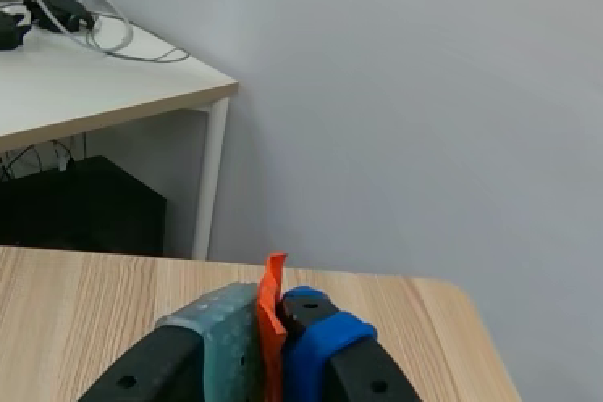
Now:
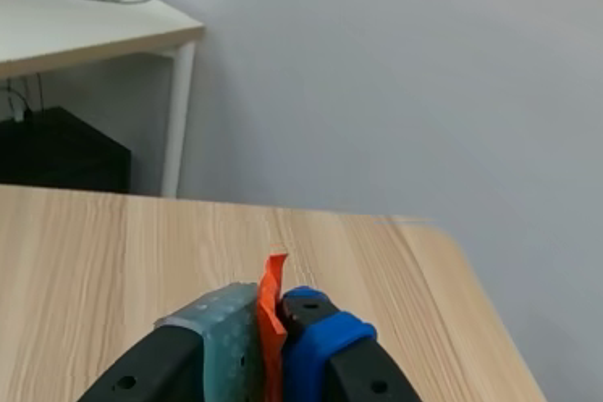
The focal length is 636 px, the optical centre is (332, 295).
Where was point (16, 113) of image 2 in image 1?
[61, 163]
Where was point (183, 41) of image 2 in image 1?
[217, 97]
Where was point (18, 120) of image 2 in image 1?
[62, 169]
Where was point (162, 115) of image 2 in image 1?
[196, 165]
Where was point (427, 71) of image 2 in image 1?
[448, 129]
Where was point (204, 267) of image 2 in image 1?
hidden
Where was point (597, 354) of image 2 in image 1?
out of view
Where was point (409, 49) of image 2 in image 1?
[431, 108]
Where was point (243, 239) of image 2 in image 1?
hidden
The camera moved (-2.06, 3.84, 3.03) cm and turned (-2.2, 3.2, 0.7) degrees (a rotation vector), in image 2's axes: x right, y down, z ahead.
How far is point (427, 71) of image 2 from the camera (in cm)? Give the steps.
Match in image 1: (448, 129)
Lens distortion: small
Corrected for the turn = (448, 129) rotated by (2.2, -3.2, -0.7) degrees = (410, 103)
Parallax in y = 103 − 71 = 32 px
Pixels from centre = 103 − 295 = -192 px
Depth = (focal length × move down − pixels from centre × move ahead) ÷ parallax = (636 × 3.84 − (-192) × 3.03) ÷ 32 = (2442.24 − (-581.76)) ÷ 32 = 3024 ÷ 32 = 94.5 cm
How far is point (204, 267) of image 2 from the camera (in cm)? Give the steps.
Match in image 1: hidden, so can't triangulate
Depth ≈ 62.7 cm
